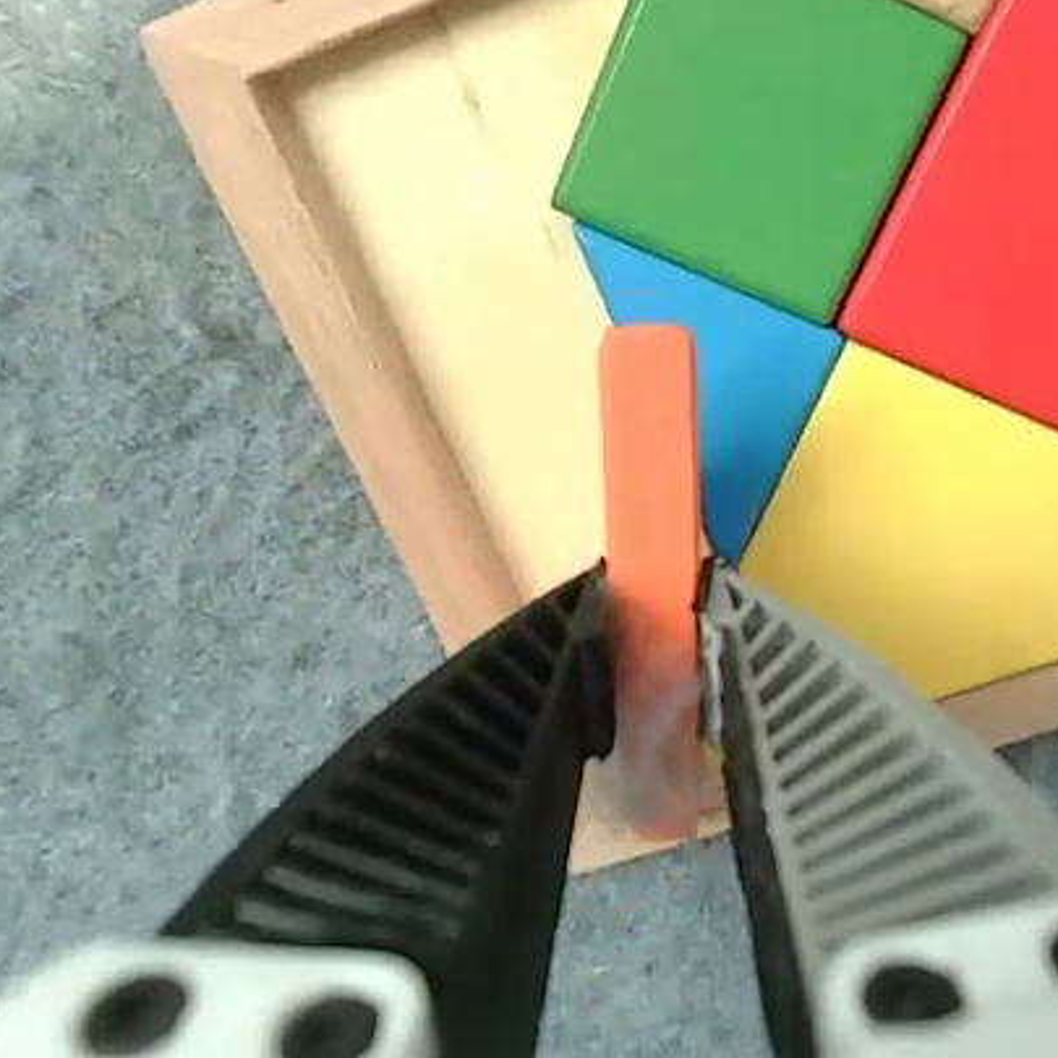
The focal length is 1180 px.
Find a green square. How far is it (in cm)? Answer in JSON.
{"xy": [769, 90], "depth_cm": 12.8}
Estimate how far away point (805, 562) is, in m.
0.147
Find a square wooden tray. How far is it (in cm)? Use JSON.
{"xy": [374, 97], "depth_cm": 13.8}
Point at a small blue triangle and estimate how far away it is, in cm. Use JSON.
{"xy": [764, 359], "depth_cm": 13.8}
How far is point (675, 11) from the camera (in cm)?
12.6
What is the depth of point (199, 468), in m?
0.157
